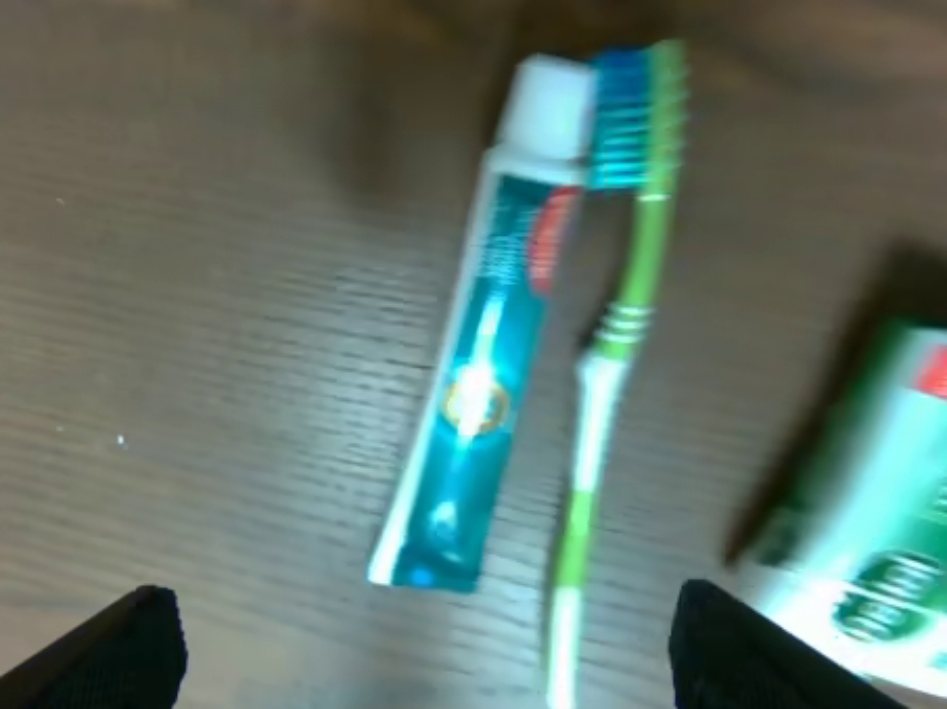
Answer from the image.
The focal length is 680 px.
Does the ray from the fingers go within 4 centimeters of the toothpaste located at (488, 356)?
=> Yes.
Estimate depth: the toothpaste located at (488, 356).
=> 16.0 centimeters.
